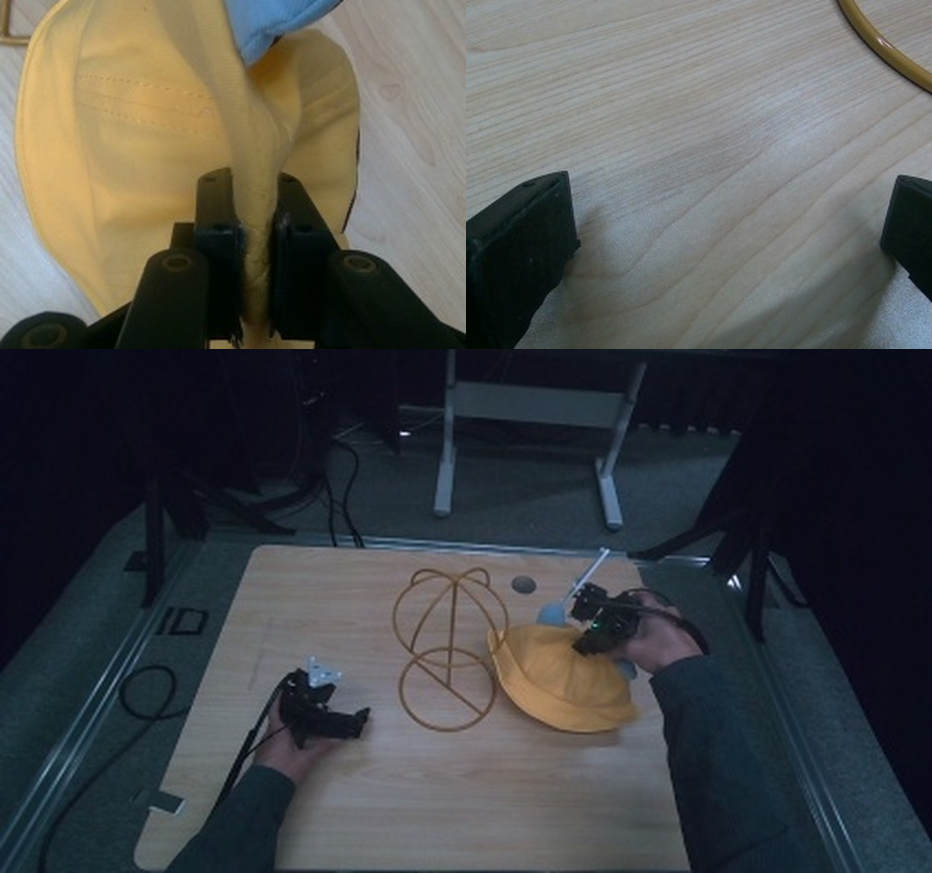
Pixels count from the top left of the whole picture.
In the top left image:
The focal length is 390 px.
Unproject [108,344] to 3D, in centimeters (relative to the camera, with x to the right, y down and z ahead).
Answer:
(-2.1, 2.8, 6.3)

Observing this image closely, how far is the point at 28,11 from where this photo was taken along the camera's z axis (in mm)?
220

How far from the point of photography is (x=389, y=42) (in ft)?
0.865

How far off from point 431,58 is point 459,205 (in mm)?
101

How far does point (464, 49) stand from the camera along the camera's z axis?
274 millimetres

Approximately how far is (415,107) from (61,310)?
0.851ft

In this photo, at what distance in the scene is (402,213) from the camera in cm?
26.8

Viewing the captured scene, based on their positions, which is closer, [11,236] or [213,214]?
[213,214]

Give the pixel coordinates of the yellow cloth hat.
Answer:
(123, 139)

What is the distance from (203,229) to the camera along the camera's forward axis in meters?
0.078

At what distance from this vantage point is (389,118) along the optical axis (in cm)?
26.5

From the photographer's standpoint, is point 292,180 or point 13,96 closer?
point 292,180

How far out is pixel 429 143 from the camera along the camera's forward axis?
27.1 centimetres

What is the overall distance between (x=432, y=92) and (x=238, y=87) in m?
0.230

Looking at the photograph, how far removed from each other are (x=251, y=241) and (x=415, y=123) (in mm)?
221

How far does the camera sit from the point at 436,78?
0.271m

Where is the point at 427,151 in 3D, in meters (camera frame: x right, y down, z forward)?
(0.129, -0.015, 0.271)

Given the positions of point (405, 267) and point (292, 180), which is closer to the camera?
point (292, 180)
